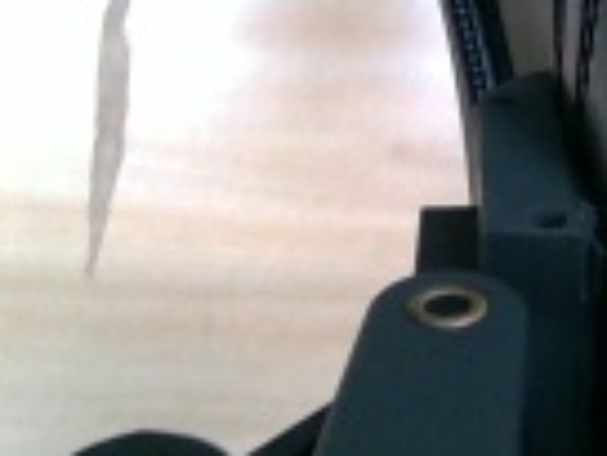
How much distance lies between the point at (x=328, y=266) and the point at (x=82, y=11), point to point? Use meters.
~0.107 meters
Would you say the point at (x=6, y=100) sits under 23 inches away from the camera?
Yes
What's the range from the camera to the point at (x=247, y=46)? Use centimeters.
~30.6 centimeters
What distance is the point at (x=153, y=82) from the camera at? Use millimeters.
~304 millimeters
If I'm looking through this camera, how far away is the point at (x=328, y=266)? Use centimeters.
~31.6 centimeters
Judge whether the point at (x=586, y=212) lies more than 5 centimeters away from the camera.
Yes
